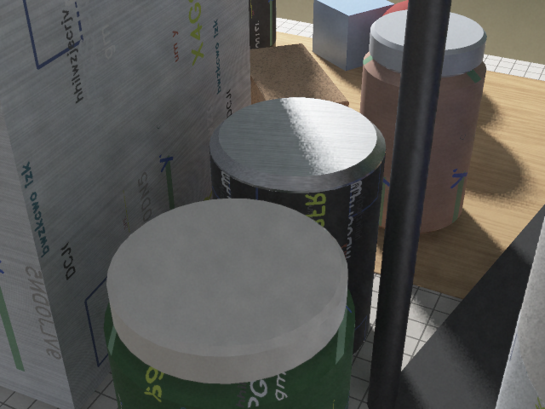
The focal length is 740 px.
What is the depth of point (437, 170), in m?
0.400
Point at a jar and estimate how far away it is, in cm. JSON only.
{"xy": [230, 311], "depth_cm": 21.5}
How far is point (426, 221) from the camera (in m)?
0.418
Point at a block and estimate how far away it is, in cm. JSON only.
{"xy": [345, 29], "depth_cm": 59.6}
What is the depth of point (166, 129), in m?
0.343
